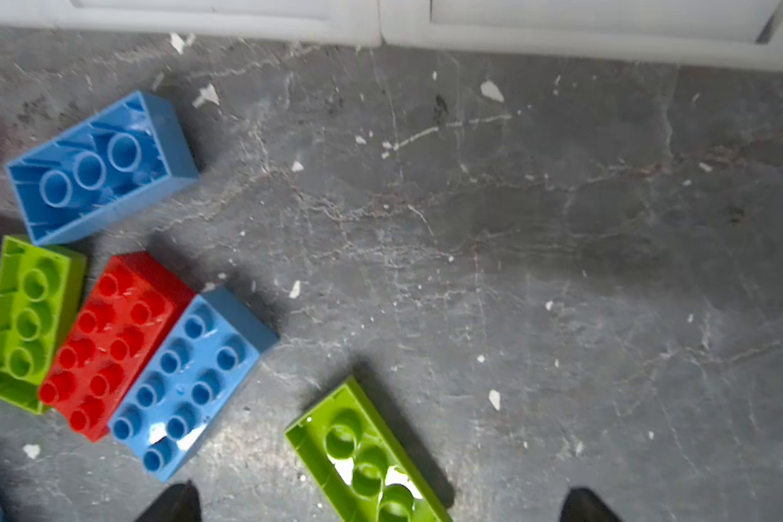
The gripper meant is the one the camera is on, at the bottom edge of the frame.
Project the fingertip-to-legos seen at (110,346) vector onto the approach axis: how long is it in inches? Round it. Return JSON.
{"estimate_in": 3}
how far left-right is the legos seen at (110,346) relative to the hand
I need it in inches. Round it. Return JSON. Use signs: + is right.
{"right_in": -4}
